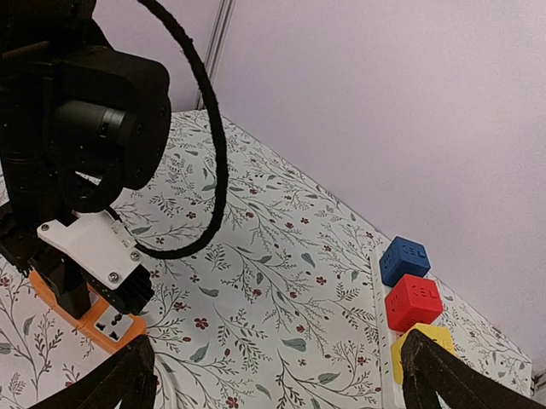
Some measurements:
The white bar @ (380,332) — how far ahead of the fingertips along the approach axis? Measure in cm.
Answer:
19.8cm
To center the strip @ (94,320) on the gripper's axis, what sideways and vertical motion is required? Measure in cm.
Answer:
19.0cm left, 13.1cm down
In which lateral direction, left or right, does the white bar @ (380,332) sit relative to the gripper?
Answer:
right
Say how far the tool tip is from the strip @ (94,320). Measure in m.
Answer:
0.257m
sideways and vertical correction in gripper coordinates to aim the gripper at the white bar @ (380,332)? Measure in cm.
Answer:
15.4cm right, 24.0cm down
